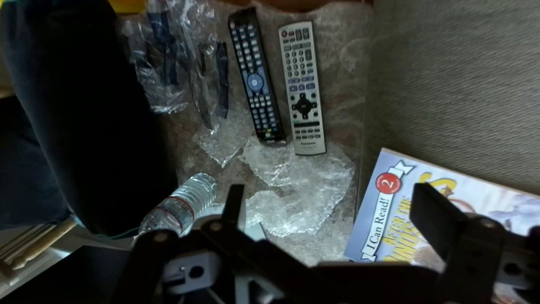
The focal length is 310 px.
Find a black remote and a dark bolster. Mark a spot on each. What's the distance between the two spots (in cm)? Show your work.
Black remote: pixel (254, 82), depth ≈ 47.3 cm
Dark bolster: pixel (89, 126), depth ≈ 48.5 cm
Difference in the image plane ≈ 26.8 cm
Depth difference = 48.5 - 47.3 = 1.2 cm
Straight-line distance = sqrt(difference in the image plane^2 + depth difference^2) = sqrt(26.8^2 + 1.2^2) = 26.8 cm
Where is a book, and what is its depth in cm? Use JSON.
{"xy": [392, 210], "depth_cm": 34.1}
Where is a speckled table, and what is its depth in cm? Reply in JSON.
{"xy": [344, 114], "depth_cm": 47.3}
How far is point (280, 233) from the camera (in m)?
0.53
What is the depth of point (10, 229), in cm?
99.0
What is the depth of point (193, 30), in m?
0.46
